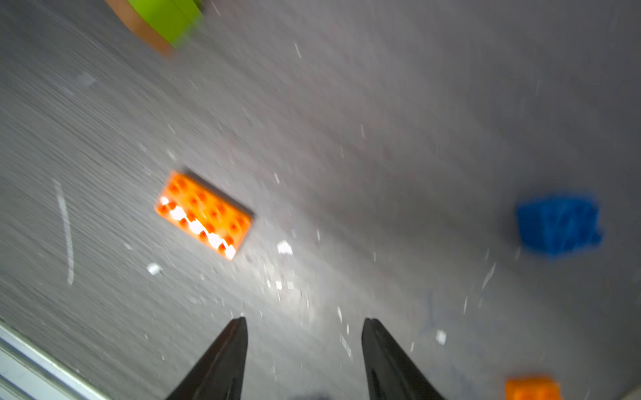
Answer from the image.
Operator: Find: distance between gripper tips and the loose orange brick.
Robot: about 4.3 in
